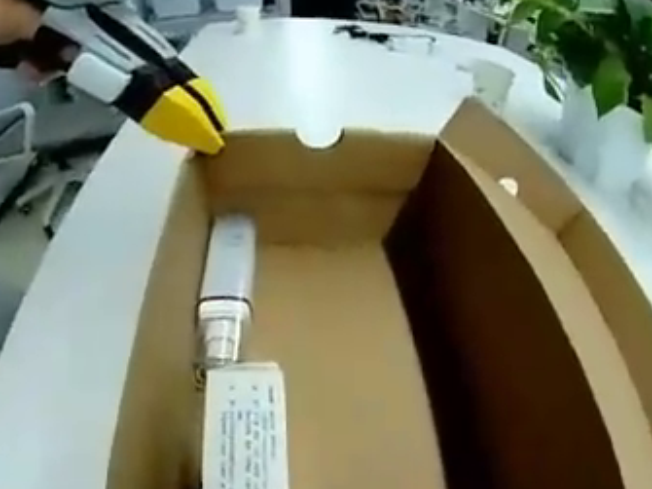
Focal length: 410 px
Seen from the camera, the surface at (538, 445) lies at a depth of 13 centimetres.
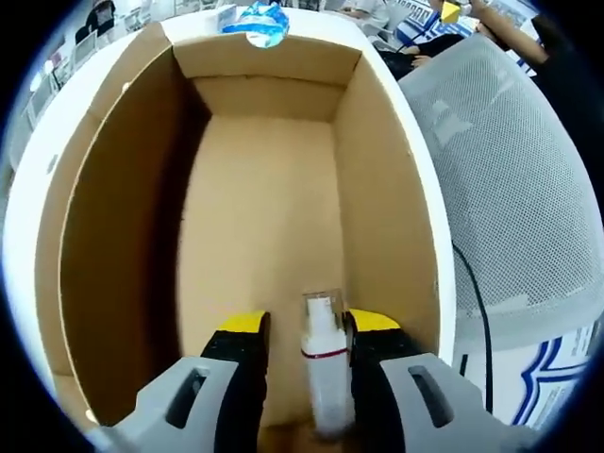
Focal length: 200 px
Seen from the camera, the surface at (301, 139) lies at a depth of 17 centimetres.
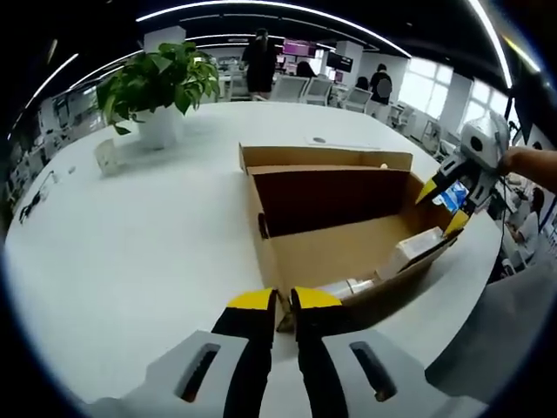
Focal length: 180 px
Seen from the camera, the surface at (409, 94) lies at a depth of 372 centimetres.
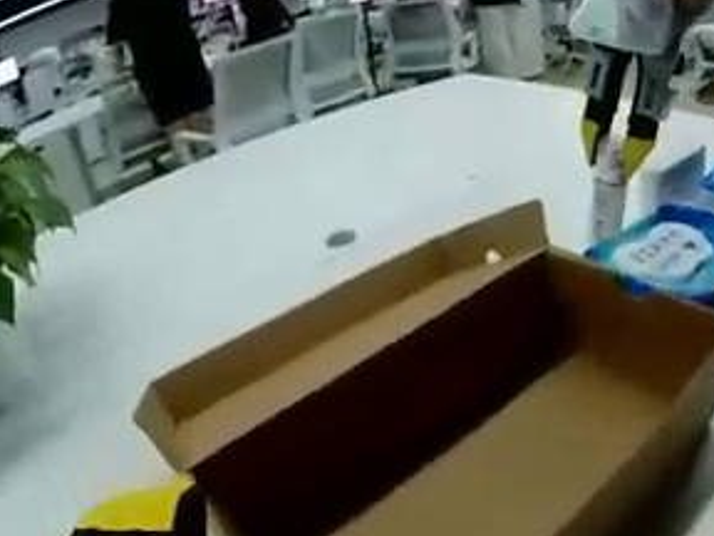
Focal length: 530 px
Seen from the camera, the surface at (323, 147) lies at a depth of 97 centimetres.
